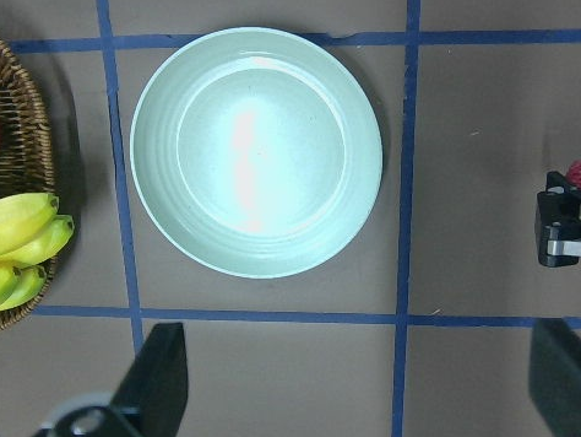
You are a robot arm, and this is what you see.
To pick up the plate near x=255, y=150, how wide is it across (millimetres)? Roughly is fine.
Approx. 196 millimetres
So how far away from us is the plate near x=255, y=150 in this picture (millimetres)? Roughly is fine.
Approx. 461 millimetres
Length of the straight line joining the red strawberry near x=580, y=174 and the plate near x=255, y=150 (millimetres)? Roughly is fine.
Approx. 243 millimetres
